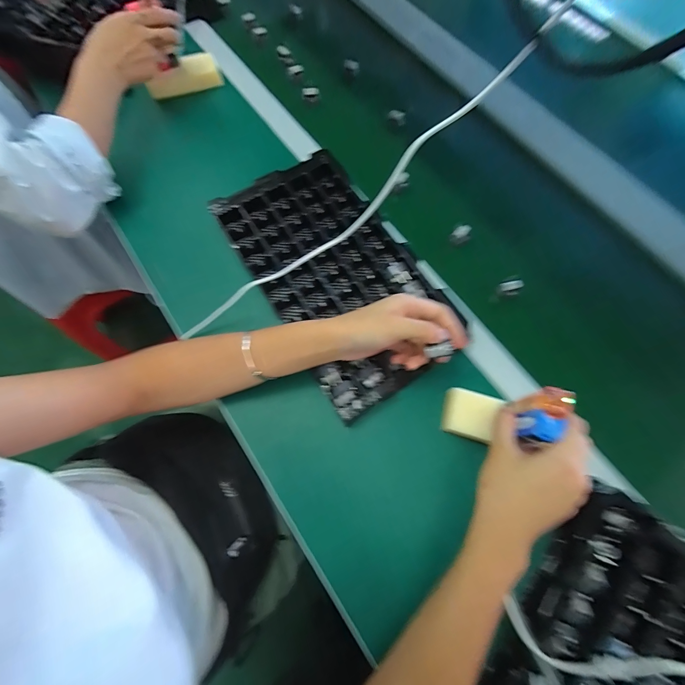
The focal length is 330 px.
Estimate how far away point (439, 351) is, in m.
0.329
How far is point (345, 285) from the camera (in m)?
0.431
